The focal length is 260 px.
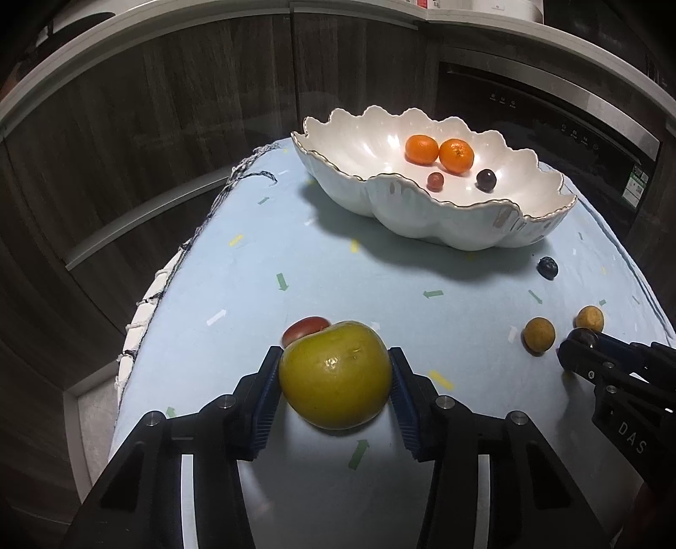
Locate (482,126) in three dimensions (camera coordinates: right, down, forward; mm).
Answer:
(375, -408, 483)

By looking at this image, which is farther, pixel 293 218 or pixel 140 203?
pixel 140 203

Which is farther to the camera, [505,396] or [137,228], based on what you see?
[137,228]

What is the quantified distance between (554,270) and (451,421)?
19.7cm

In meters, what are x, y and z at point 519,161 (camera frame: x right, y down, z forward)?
(0.233, -0.158, 0.235)

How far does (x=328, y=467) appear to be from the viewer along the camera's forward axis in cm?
9.8

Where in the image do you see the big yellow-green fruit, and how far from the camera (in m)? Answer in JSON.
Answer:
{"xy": [335, 376], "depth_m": 0.087}

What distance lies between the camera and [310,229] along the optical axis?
214 mm

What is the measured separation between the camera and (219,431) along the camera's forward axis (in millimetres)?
60

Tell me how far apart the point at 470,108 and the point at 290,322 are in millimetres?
690

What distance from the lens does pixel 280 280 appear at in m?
0.176

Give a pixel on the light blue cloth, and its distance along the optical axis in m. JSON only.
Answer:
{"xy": [254, 270], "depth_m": 0.182}

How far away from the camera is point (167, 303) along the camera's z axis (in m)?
0.160

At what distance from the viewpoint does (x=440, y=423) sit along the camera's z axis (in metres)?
0.068

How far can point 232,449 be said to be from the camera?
59mm

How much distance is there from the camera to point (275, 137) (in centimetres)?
46.6

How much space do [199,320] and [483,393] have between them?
0.177 m

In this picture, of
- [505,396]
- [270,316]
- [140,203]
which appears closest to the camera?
[505,396]

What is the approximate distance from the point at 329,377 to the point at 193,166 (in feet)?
1.620
